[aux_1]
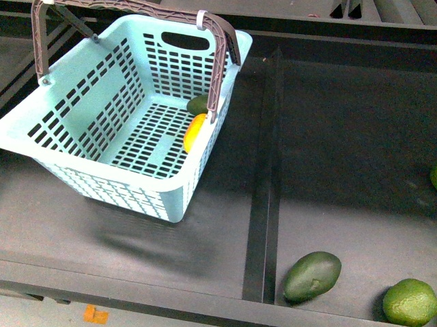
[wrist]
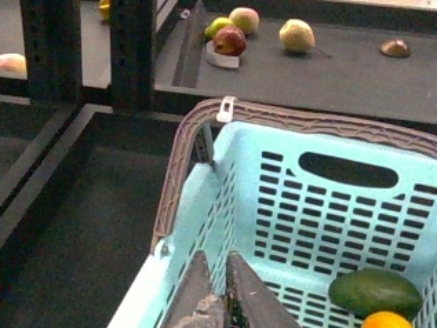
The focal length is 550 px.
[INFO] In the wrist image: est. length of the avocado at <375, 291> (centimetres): 10
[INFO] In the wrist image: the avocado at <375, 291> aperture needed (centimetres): 5
